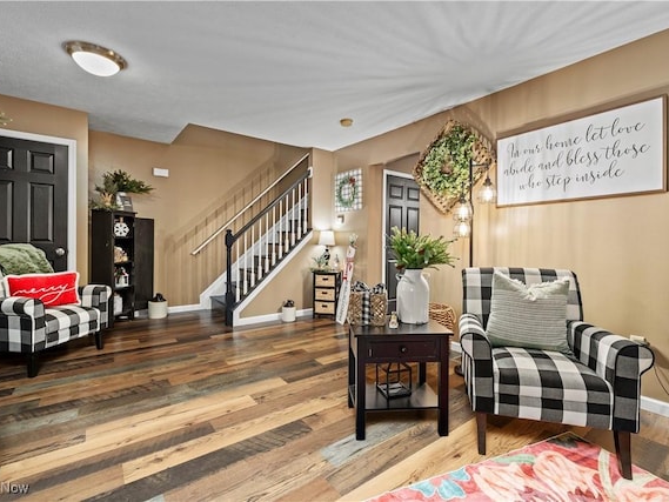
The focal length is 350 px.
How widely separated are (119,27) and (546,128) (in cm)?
323

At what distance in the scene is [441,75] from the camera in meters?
2.91

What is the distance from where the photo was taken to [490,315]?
2247 millimetres

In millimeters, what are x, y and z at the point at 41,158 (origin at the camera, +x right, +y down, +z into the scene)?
(-3082, -980, 3736)

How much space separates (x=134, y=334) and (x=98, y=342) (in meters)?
0.57

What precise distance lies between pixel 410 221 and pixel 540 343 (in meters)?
3.43

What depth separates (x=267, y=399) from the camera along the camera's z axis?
241 cm

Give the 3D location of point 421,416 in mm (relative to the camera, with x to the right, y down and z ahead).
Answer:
(549, 1042, 2189)

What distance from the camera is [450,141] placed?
3528 mm

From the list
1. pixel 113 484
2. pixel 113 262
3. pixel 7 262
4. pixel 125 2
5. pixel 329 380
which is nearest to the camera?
pixel 113 484

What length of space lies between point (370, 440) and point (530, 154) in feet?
8.46

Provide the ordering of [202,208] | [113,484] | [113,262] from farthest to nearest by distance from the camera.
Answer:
[202,208]
[113,262]
[113,484]

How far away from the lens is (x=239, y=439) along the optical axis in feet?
6.35

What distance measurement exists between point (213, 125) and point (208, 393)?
313 centimetres

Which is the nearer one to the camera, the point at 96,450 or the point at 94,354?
the point at 96,450

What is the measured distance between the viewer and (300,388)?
258 centimetres

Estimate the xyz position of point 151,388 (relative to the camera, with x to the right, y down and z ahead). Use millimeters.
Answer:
(-1334, 1003, 2571)

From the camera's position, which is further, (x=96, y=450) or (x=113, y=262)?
(x=113, y=262)

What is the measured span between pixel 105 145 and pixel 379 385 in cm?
470

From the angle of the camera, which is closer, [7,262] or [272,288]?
[7,262]

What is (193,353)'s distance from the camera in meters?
3.37

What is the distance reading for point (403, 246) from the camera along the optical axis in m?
2.14

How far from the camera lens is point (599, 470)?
5.47ft
